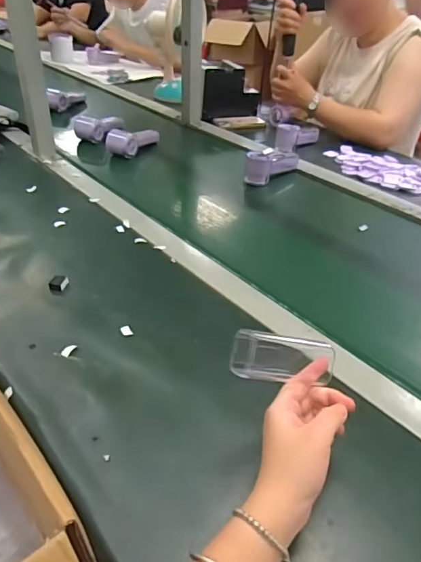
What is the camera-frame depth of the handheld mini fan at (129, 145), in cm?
112.0
